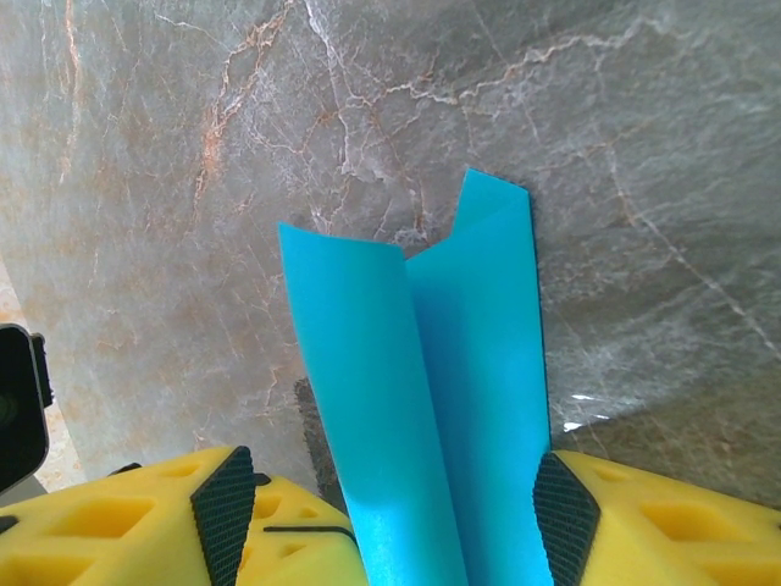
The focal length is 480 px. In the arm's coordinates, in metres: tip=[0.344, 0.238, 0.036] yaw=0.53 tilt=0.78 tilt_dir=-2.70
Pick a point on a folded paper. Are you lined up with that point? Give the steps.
Folded paper: pixel (476, 318)
Going straight down, the gripper lands at: (436, 439)
Error right in the image ≈ 0.006 m
Error up in the image ≈ 0.029 m
Image right, in the arm's axes = (cos(yaw), sin(yaw)) = (cos(0.53), sin(0.53)) = (0.863, 0.506)
Image up, in the arm's axes = (-sin(yaw), cos(yaw)) = (-0.506, 0.863)
Move = error right × image right + error up × image up = 0.006 × (0.863, 0.506) + 0.029 × (-0.506, 0.863) = (-0.009, 0.028) m
Goal = tip + move = (0.344, 0.238) + (-0.009, 0.028) = (0.335, 0.266) m
Length of the move = √((-0.009)² + 0.028²) = 0.029 m
Lined up (within 0.02 m)? 0.029 ≥ 0.02, so no
